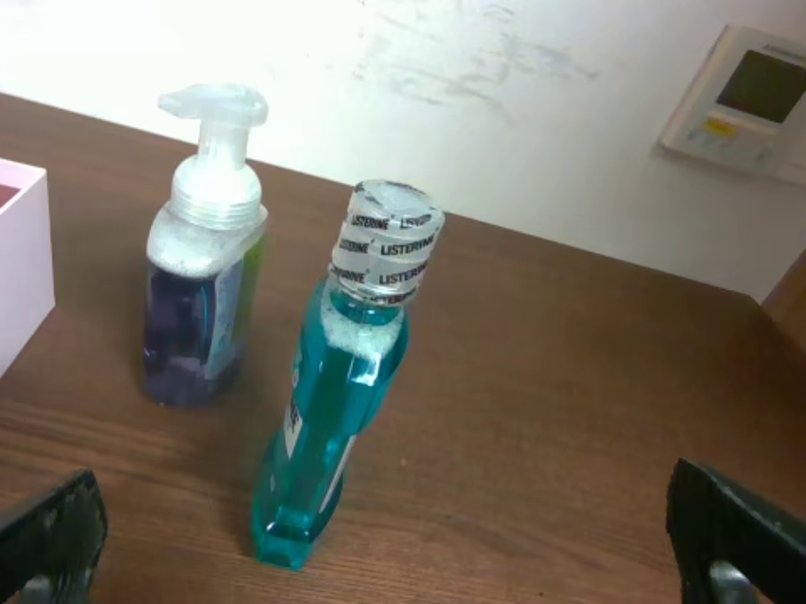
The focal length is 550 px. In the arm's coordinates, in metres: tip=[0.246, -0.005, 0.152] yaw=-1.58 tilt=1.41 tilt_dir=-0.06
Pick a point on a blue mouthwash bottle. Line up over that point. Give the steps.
Blue mouthwash bottle: at (353, 343)
Where the gripper would land: below the picture
Offset right in the picture: about 0.006 m
Offset up in the picture: about 0.084 m
Picture right, in the arm's axes = (cos(yaw), sin(yaw)) = (cos(-1.58), sin(-1.58)) = (-0.009, -1.000)
Picture up, in the arm's axes = (-sin(yaw), cos(yaw)) = (1.000, -0.009)
Move = offset right * picture right + offset up * picture up = 0.006 * (-0.009, -1.000) + 0.084 * (1.000, -0.009) = (0.084, -0.007) m
Target = tip + move = (0.246, -0.005) + (0.084, -0.007) = (0.330, -0.012) m
Distance to move = sqrt(0.084^2 + (-0.007)^2) = 0.084 m
Lined up before moving (within 0.02 m)? 0.084 >= 0.02, so no
